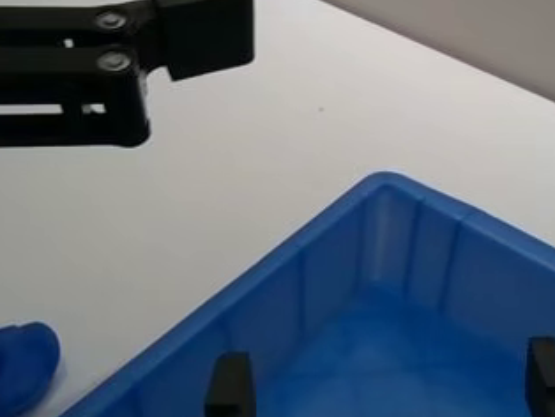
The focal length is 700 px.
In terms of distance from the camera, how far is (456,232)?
328 mm

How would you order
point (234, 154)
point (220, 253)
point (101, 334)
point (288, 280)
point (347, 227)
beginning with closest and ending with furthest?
point (288, 280) → point (347, 227) → point (101, 334) → point (220, 253) → point (234, 154)

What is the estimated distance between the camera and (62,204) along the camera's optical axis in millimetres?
446

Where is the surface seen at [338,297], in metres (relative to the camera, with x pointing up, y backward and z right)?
(-0.046, -0.360, 0.032)

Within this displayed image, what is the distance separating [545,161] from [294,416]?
0.874 ft

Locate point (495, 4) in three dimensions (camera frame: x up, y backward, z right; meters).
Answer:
(0.164, -0.537, 0.175)

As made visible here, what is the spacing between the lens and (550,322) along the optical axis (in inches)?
12.39

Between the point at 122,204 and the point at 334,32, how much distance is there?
0.27 meters

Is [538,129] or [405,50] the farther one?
[405,50]

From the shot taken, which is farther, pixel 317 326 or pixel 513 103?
pixel 513 103

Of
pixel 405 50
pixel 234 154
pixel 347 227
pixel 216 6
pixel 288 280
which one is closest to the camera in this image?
pixel 216 6

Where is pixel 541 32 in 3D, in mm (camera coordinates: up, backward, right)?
(138, -520, 206)

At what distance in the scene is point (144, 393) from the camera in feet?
0.87

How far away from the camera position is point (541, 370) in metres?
0.16

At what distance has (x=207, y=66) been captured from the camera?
0.14 meters

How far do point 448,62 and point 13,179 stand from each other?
1.132 ft

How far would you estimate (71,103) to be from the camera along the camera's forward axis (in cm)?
12.8

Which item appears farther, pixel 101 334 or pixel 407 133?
pixel 407 133

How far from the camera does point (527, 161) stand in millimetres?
471

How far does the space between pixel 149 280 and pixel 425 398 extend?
0.540 ft

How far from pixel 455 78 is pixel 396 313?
0.860 ft

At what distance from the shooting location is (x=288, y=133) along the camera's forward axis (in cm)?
49.7
